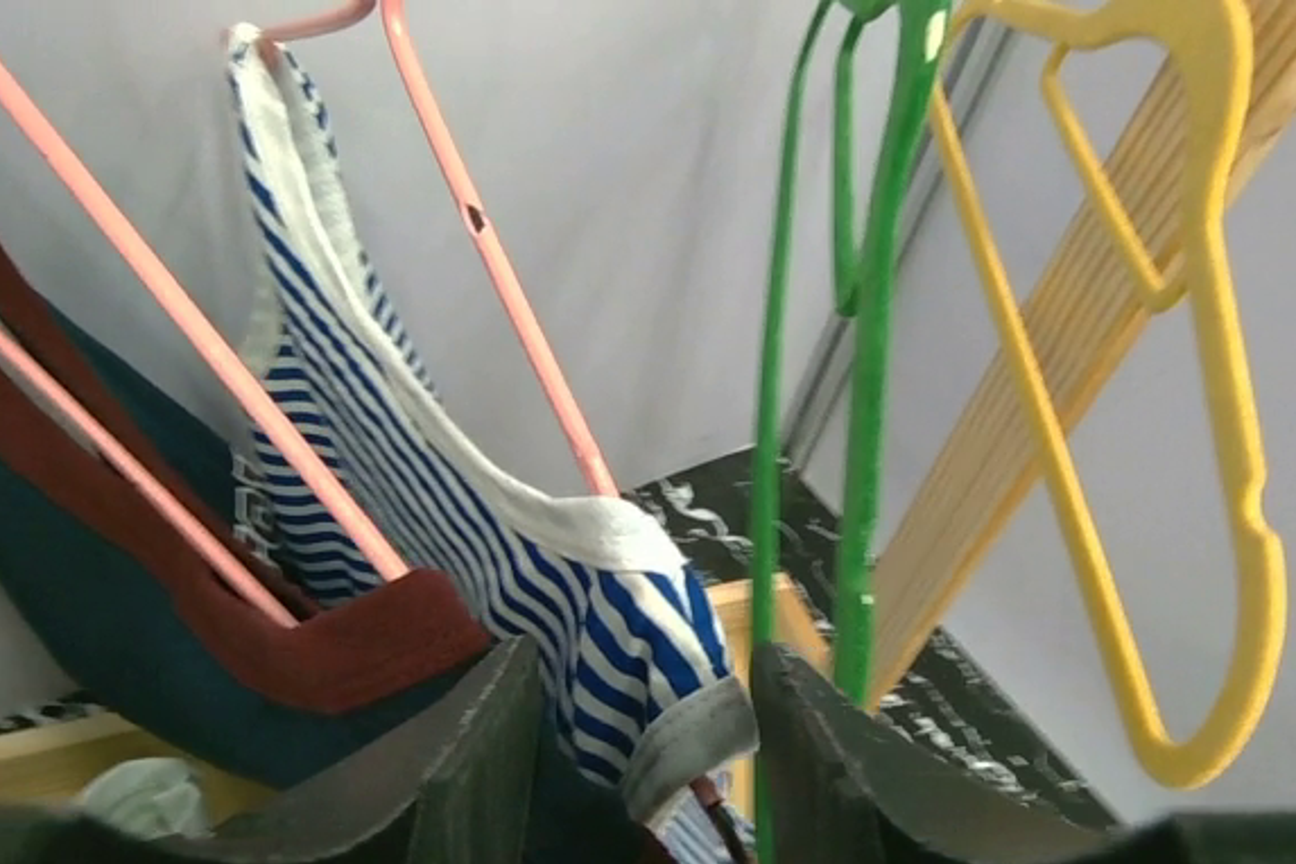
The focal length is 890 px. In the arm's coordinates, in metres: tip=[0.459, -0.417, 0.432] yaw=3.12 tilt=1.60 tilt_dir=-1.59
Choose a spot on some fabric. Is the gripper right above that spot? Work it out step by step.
Fabric: pixel (584, 575)
Spot straight below the gripper: (654, 665)
Error right in the picture: about -0.013 m
Error up in the picture: about 0.015 m
Picture right, in the arm's axes = (cos(yaw), sin(yaw)) = (cos(3.12), sin(3.12)) = (-1.000, 0.022)
Picture up, in the arm's axes = (-sin(yaw), cos(yaw)) = (-0.022, -1.000)
Move = error right * picture right + error up * picture up = -0.013 * (-1.000, 0.022) + 0.015 * (-0.022, -1.000) = (0.013, -0.015) m
Target = tip + move = (0.459, -0.417) + (0.013, -0.015) = (0.472, -0.432) m
Distance to move = sqrt(0.013^2 + (-0.015)^2) = 0.01985 m
Lined up (within 0.02 m)? 0.01985 < 0.02, so yes
